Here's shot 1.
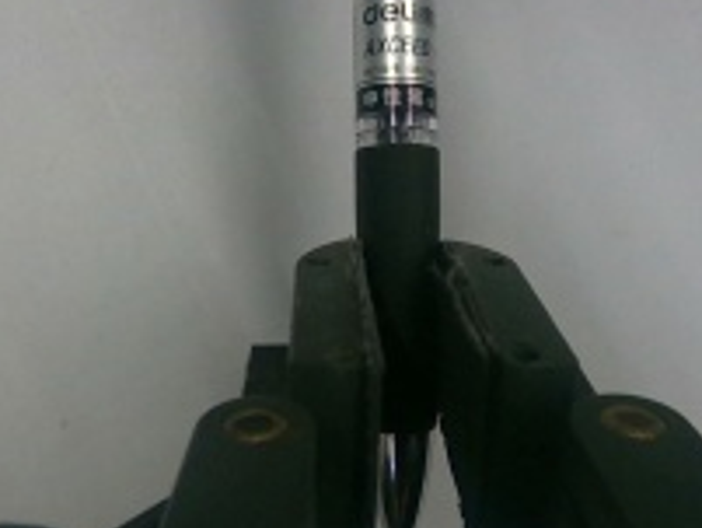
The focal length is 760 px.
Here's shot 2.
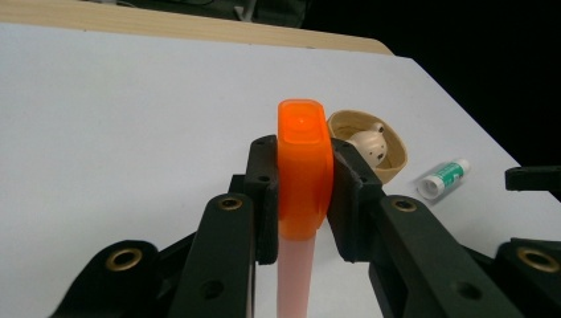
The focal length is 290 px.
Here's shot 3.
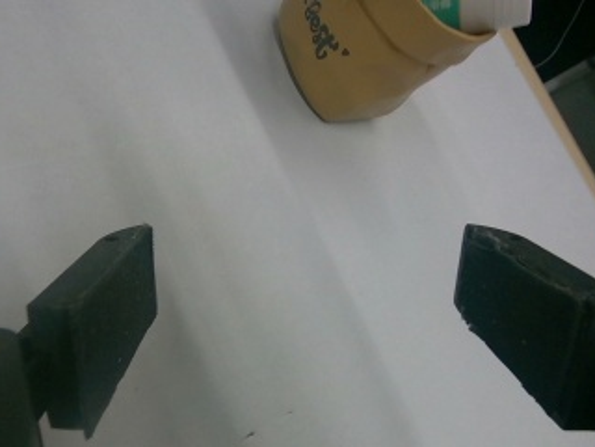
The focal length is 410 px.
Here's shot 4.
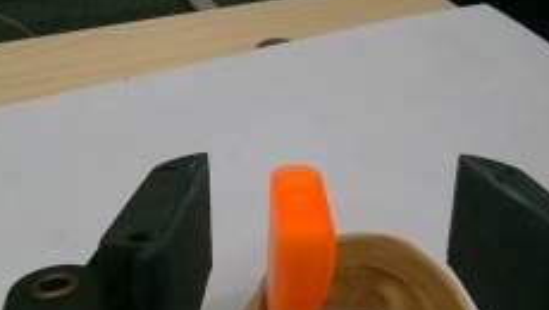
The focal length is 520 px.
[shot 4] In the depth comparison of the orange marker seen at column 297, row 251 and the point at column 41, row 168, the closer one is the orange marker seen at column 297, row 251.
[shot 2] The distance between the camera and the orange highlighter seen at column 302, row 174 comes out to 94 millimetres.
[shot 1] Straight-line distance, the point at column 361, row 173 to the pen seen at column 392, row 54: 14 millimetres.
